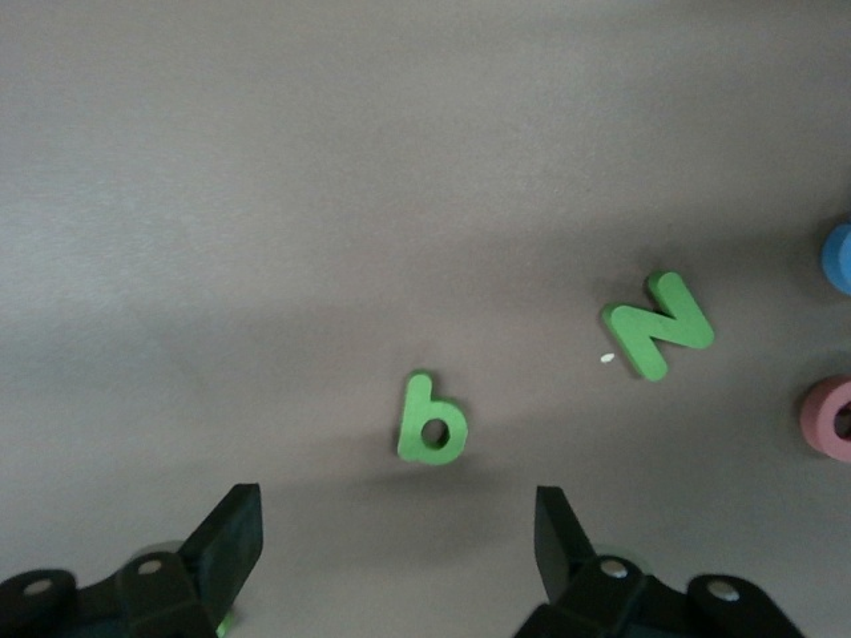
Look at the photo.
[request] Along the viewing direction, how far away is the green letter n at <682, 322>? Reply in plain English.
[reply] Estimated at 0.185 metres.
